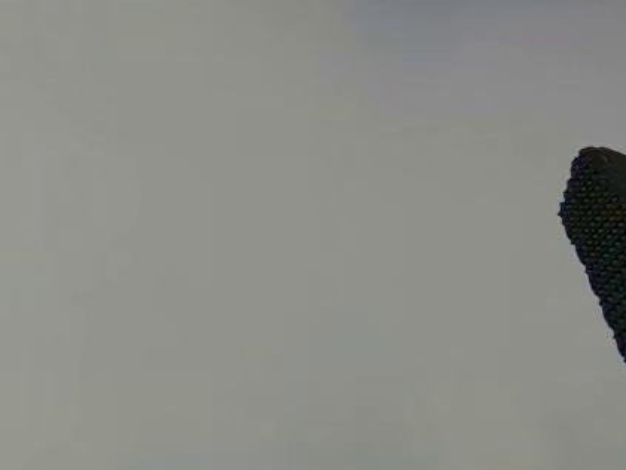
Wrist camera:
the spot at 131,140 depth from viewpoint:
37.2 cm
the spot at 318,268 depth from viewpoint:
32.9 cm
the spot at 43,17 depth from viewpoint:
44.2 cm
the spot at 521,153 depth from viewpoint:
39.9 cm
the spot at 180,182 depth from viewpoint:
35.6 cm
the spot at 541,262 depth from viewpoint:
34.8 cm
